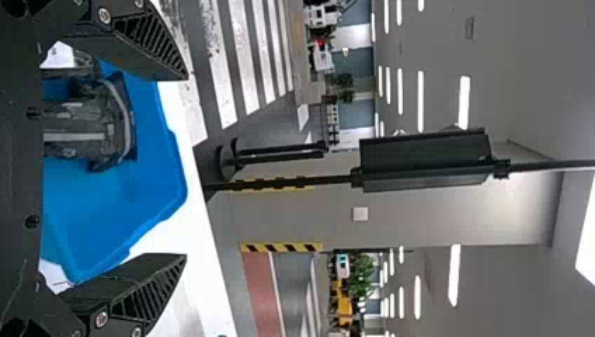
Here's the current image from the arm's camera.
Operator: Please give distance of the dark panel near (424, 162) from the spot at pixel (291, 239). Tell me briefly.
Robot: distance from the dark panel near (424, 162) to the spot at pixel (291, 239) is roughly 151.7 cm
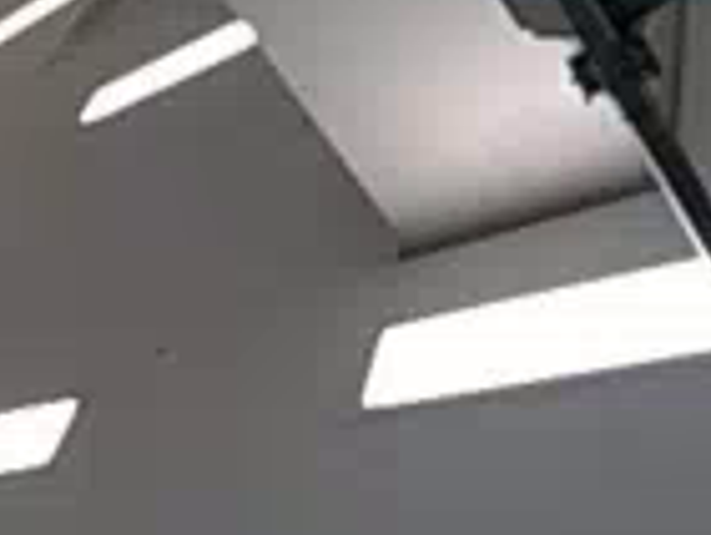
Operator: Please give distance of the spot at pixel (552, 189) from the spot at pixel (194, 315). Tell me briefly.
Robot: distance from the spot at pixel (552, 189) to the spot at pixel (194, 315) is roughly 116.9 cm
